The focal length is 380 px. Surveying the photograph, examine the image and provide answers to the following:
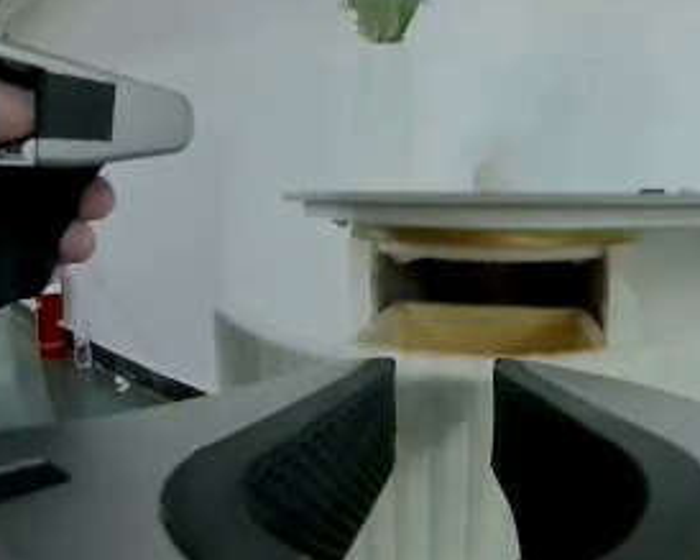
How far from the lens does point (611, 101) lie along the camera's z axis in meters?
0.649

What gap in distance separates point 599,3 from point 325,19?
747 millimetres

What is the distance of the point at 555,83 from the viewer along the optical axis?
69.9 centimetres

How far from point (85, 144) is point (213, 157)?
1.185m

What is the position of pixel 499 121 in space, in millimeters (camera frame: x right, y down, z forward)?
(336, -354, 776)

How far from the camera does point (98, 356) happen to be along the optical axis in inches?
65.39

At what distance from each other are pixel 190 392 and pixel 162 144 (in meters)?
1.404

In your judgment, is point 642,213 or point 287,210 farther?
point 287,210

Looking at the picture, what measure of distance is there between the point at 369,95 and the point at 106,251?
1.275 meters

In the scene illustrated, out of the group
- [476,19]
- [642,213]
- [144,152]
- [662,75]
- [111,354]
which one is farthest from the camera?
[111,354]

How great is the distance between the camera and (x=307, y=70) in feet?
3.233

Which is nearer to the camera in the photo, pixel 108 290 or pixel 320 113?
pixel 320 113

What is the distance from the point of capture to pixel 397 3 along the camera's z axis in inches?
13.45

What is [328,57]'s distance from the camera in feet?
3.115

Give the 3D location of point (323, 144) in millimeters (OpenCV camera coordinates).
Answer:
(-81, -355, 996)

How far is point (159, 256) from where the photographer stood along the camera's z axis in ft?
4.483

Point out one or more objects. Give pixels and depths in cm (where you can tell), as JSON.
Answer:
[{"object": "drawer", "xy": [427, 545]}, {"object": "table", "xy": [642, 203], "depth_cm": 23.2}]

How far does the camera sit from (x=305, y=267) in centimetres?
108.0
